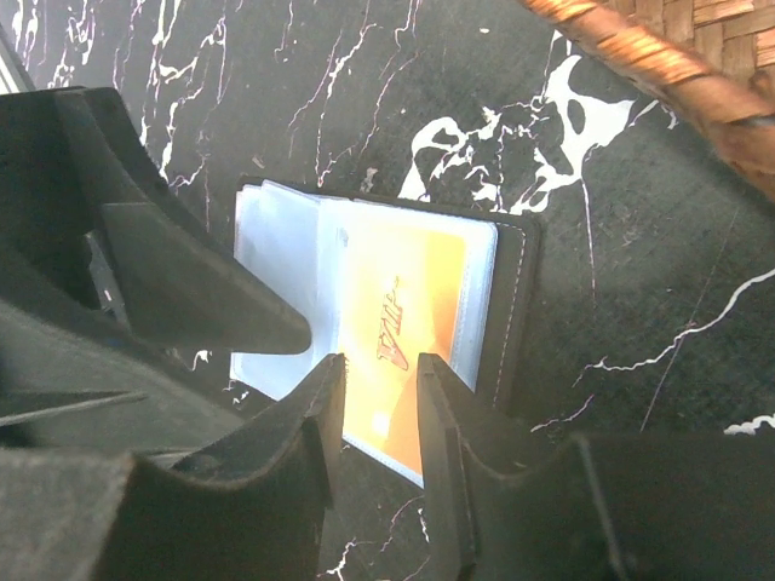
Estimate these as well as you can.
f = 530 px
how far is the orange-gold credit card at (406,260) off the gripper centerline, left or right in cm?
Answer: right 0.9 centimeters
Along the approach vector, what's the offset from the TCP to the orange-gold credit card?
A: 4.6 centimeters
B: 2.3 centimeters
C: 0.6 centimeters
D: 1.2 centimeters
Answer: A
